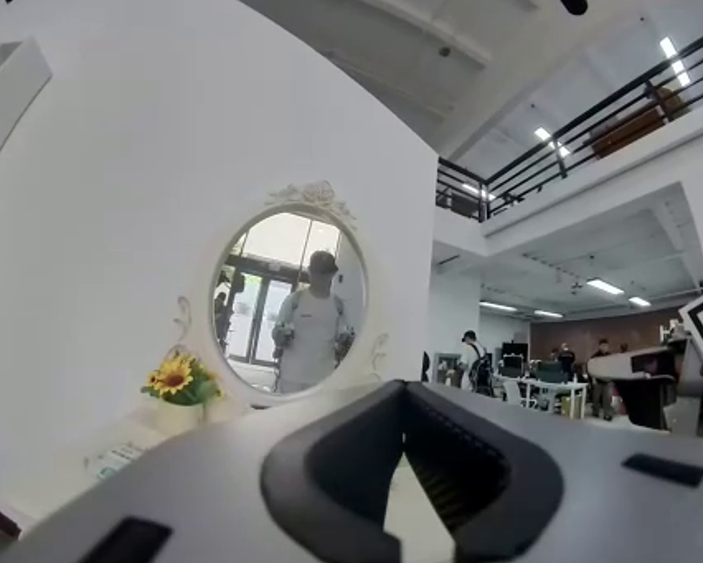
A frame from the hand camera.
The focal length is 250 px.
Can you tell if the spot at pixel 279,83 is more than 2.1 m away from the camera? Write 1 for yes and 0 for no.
0
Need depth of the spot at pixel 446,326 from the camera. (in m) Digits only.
4.06
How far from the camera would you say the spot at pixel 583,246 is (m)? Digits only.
2.57
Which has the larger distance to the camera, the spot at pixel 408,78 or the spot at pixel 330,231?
spot at pixel 408,78
